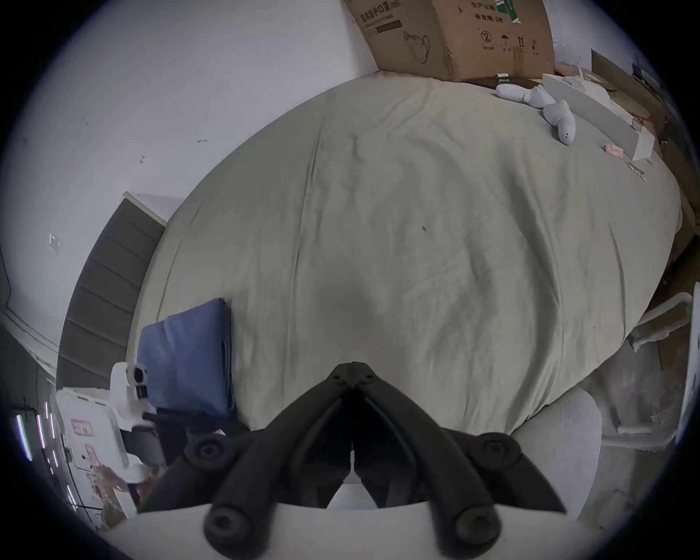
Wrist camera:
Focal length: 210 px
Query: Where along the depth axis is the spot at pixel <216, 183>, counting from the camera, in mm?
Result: 593 mm
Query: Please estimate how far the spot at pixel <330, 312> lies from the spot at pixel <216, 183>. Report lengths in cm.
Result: 72.7 cm
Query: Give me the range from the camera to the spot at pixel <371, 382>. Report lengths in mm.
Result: 81 mm
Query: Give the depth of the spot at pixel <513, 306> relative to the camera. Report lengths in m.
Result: 0.118 m
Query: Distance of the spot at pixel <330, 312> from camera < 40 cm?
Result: Yes
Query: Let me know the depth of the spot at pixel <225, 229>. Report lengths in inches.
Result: 13.9 in
